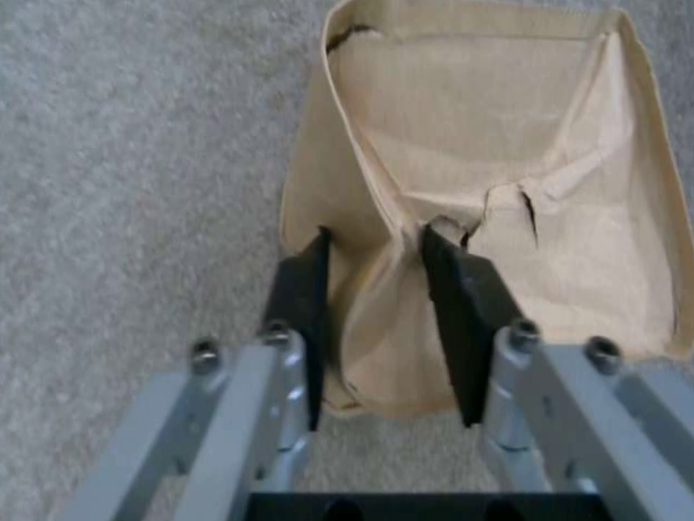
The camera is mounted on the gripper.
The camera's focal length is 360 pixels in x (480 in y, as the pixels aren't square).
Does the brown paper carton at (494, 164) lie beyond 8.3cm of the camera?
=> Yes.
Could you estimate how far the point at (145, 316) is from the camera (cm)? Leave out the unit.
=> 14.7
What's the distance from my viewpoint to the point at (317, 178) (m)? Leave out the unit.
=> 0.135
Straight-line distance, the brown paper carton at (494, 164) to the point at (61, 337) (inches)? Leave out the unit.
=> 7.6
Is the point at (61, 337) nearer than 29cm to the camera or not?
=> Yes.
